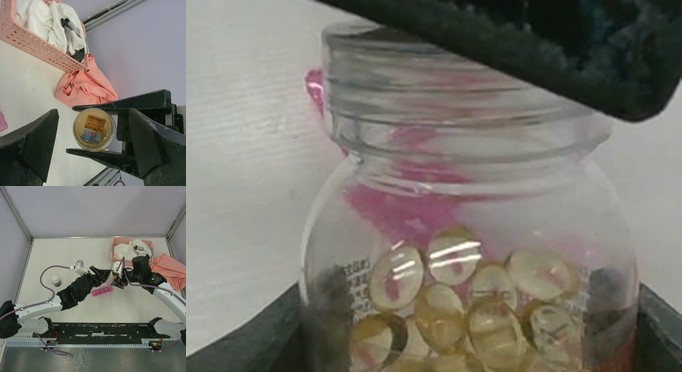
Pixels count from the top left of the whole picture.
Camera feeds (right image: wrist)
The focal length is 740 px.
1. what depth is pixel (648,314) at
It's roughly 11.1 centimeters from the lens.
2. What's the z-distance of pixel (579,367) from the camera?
9.2 centimeters or so.
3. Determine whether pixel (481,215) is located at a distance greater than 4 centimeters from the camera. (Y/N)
Y
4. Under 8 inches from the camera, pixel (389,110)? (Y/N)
Y
